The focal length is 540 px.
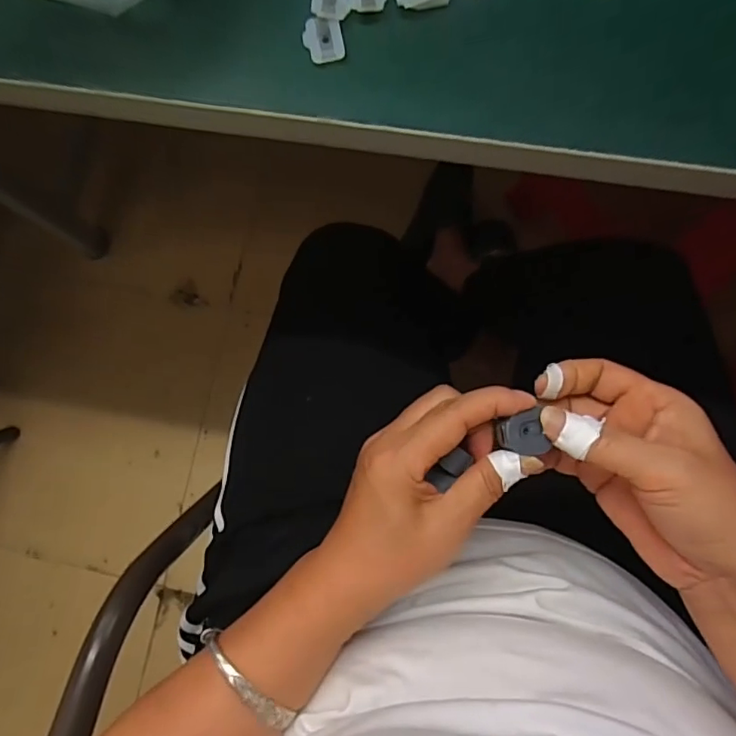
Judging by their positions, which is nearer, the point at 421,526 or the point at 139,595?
the point at 421,526

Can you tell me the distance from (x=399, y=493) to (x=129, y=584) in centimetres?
23.3

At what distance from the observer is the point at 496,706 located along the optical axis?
0.257 meters

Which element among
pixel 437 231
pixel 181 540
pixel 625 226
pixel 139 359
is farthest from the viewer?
pixel 139 359

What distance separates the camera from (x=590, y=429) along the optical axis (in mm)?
263

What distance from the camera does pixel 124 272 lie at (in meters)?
0.995

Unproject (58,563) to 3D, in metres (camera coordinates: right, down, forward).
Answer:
(-0.569, 0.360, 0.985)

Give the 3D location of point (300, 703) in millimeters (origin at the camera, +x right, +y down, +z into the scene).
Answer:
(-36, 177, 284)

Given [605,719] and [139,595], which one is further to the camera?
[139,595]

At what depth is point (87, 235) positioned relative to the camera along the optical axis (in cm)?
98.2

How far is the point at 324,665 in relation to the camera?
288 mm

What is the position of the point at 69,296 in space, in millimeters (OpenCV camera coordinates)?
(-531, -128, 953)

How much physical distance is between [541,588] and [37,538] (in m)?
0.985

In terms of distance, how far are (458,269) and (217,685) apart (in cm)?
68.2

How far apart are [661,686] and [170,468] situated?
2.860ft

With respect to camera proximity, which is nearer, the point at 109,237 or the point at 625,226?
the point at 625,226

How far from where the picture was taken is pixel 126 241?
107.0cm

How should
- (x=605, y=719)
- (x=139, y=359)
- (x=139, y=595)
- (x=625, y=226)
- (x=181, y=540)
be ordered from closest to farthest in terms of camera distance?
(x=605, y=719)
(x=139, y=595)
(x=181, y=540)
(x=625, y=226)
(x=139, y=359)

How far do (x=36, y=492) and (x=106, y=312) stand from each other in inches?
13.87

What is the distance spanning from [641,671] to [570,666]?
42 millimetres

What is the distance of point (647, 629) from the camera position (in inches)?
12.64

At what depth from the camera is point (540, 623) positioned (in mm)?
304

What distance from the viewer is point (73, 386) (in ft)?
3.176
